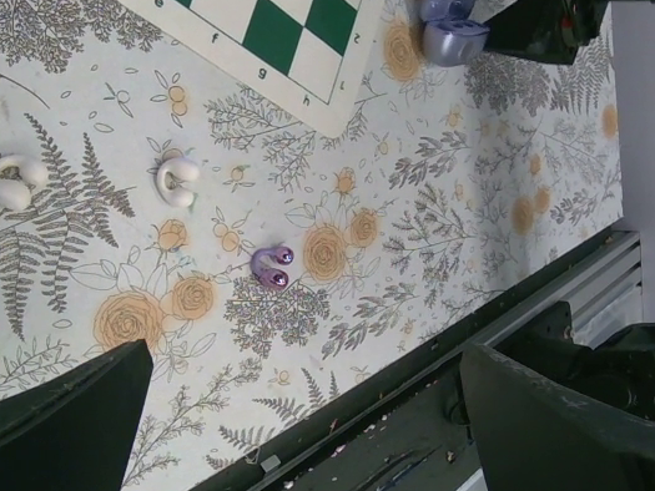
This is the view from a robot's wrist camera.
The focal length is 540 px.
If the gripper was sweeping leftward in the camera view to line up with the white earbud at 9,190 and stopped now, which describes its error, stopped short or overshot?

Stopped short.

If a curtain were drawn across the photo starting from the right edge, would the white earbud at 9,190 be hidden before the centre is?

No.

